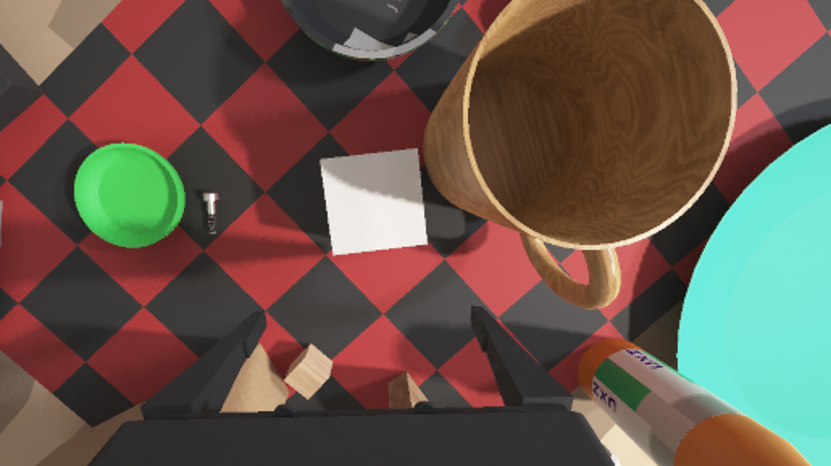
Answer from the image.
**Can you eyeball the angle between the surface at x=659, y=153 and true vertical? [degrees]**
0

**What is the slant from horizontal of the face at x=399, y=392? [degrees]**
90

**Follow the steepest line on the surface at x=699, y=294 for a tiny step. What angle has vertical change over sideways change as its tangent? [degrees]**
23

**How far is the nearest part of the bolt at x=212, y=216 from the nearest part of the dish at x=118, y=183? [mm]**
9

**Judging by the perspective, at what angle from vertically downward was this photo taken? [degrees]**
10

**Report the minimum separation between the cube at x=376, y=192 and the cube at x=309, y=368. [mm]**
66

